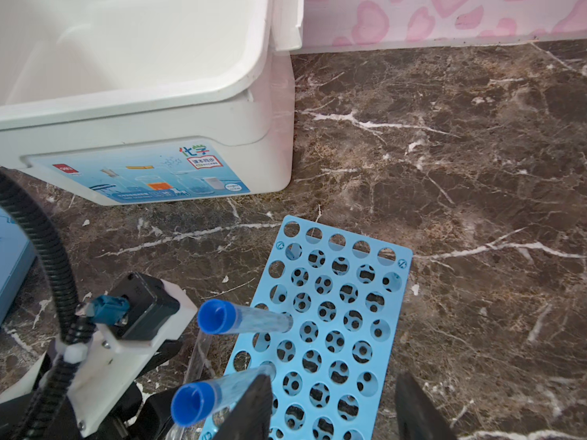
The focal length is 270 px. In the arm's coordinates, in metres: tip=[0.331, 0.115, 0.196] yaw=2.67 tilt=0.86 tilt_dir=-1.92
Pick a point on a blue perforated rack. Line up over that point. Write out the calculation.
Blue perforated rack: pixel (334, 275)
Spot straight below the gripper: (350, 368)
Error right in the picture ≈ -0.011 m
Error up in the picture ≈ 0.071 m
Picture right, in the arm's axes = (cos(yaw), sin(yaw)) = (cos(2.67), sin(2.67)) = (-0.891, 0.454)
Picture up, in the arm's axes = (-sin(yaw), cos(yaw)) = (-0.454, -0.891)
Move = error right × picture right + error up × picture up = -0.011 × (-0.891, 0.454) + 0.071 × (-0.454, -0.891) = (-0.022, -0.068) m
New position = tip + move = (0.331, 0.115) + (-0.022, -0.068) = (0.309, 0.047) m
Distance to move = √((-0.022)² + (-0.068)²) = 0.071 m
Lined up to begin with (within 0.02 m)? 0.071 ≥ 0.02, so no
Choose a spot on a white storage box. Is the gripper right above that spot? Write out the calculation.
White storage box: pixel (132, 101)
Spot straight below the gripper: (350, 368)
Error right in the picture ≈ -0.134 m
Error up in the picture ≈ 0.159 m
Picture right, in the arm's axes = (cos(yaw), sin(yaw)) = (cos(2.67), sin(2.67)) = (-0.891, 0.454)
Picture up, in the arm's axes = (-sin(yaw), cos(yaw)) = (-0.454, -0.891)
Move = error right × picture right + error up × picture up = -0.134 × (-0.891, 0.454) + 0.159 × (-0.454, -0.891) = (0.047, -0.203) m
New position = tip + move = (0.331, 0.115) + (0.047, -0.203) = (0.378, -0.088) m
Distance to move = √(0.047² + (-0.203)²) = 0.208 m
Lined up (within 0.02 m)? 0.208 ≥ 0.02, so no
